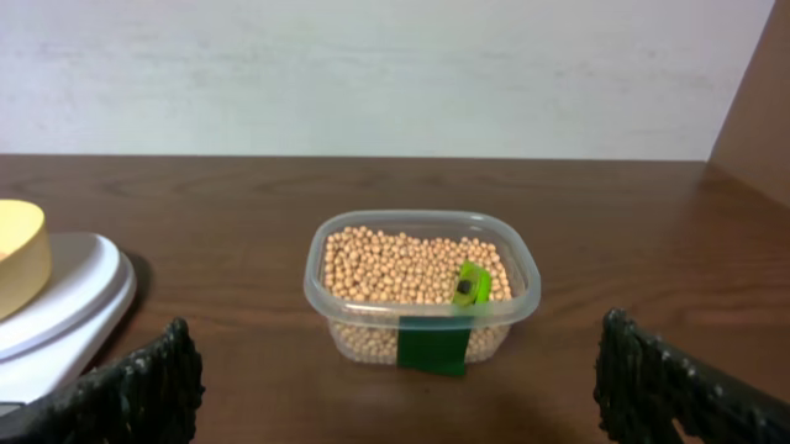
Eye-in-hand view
The approach depth from the fingertips to the scale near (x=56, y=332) is about 13.9 centimeters.
The side-to-side move that centers the gripper on the scale is 22.7 centimeters to the left.
The Euclidean distance from the gripper fingertips to the yellow bowl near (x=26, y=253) is 29.8 centimeters.
